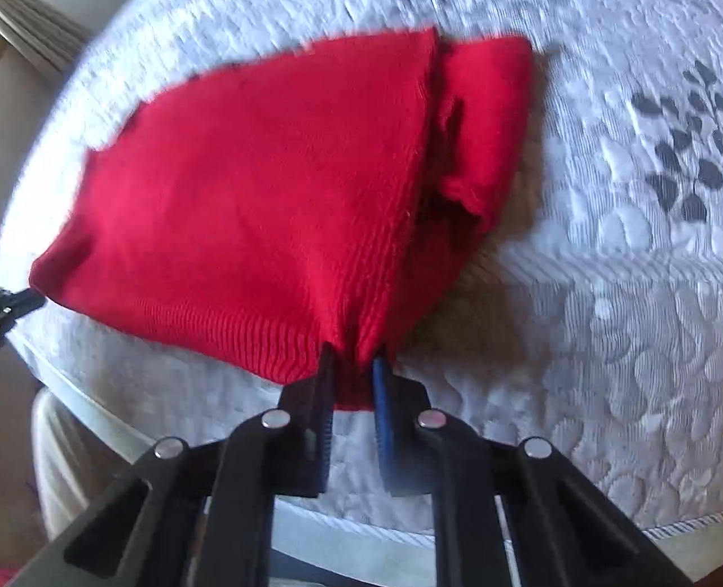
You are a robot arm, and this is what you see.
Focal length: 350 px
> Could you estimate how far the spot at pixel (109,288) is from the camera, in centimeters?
23.8 cm
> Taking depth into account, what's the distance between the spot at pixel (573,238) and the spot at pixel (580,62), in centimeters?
13.4 cm
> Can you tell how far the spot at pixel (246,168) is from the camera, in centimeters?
21.7 cm
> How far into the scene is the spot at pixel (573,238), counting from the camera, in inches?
5.9 in
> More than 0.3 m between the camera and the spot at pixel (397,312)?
nope
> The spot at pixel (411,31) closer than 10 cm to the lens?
nope
